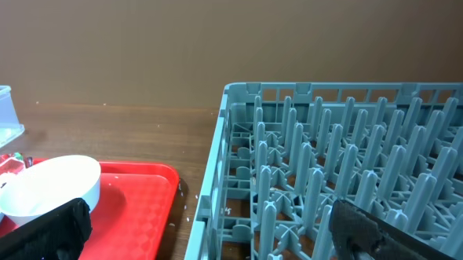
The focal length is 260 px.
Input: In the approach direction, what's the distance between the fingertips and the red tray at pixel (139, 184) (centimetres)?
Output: 24.3 cm
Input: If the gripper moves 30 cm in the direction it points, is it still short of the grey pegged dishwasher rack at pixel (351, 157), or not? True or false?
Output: false
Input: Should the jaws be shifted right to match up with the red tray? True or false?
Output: false
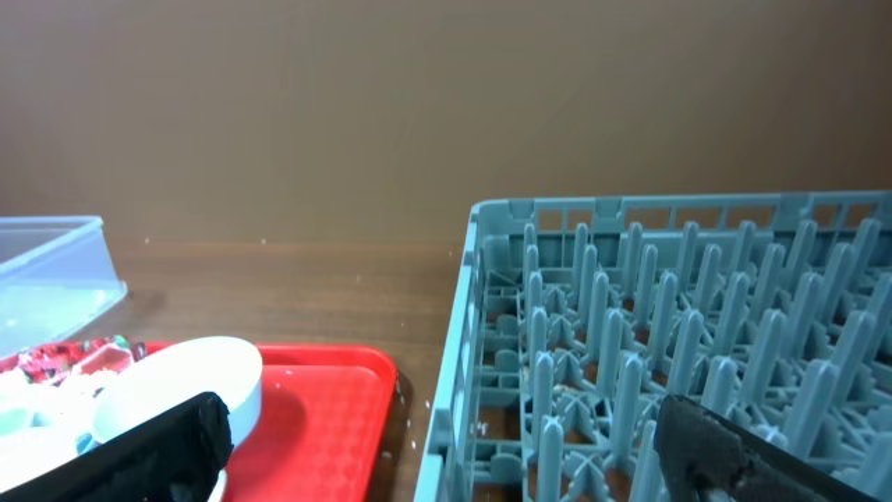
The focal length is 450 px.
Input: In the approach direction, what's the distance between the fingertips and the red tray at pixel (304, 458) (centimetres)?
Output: 16.8 cm
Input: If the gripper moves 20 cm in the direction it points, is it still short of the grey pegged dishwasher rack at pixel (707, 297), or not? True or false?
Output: true
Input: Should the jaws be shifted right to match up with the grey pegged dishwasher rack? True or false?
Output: true
